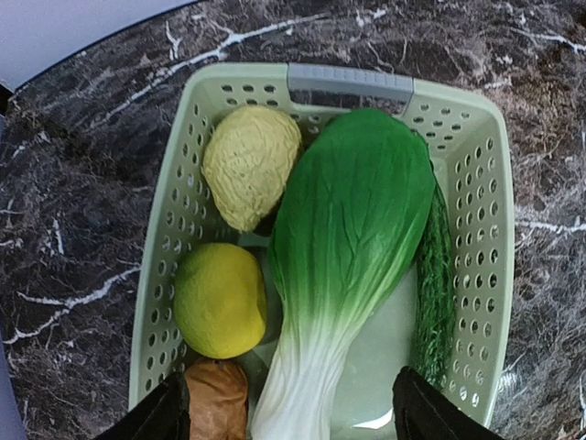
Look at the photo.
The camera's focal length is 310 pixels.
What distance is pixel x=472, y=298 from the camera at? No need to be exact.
I'd say 18 centimetres.
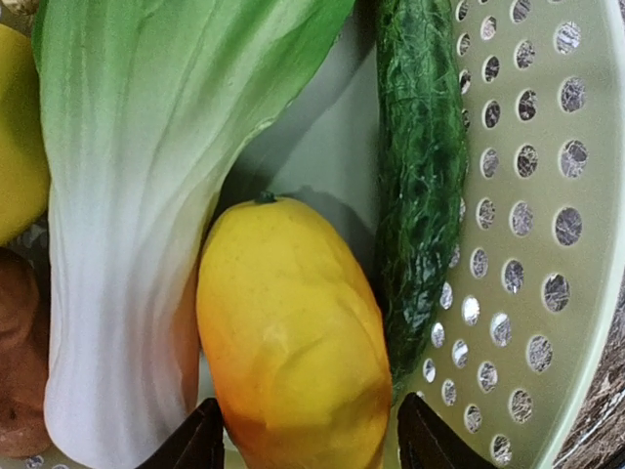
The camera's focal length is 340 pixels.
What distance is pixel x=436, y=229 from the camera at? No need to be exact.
I'd say 9 centimetres.
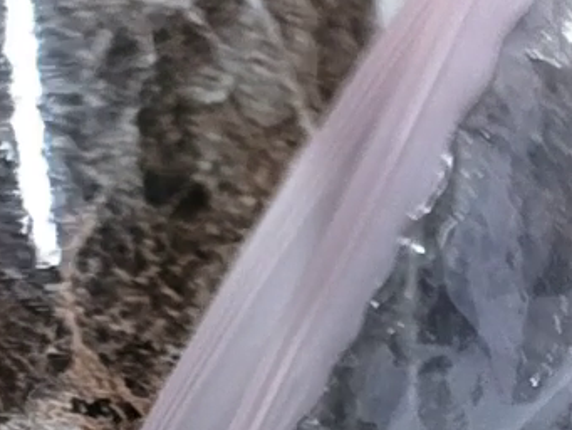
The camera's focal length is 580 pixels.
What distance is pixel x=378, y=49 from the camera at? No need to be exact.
I'd say 8 centimetres.
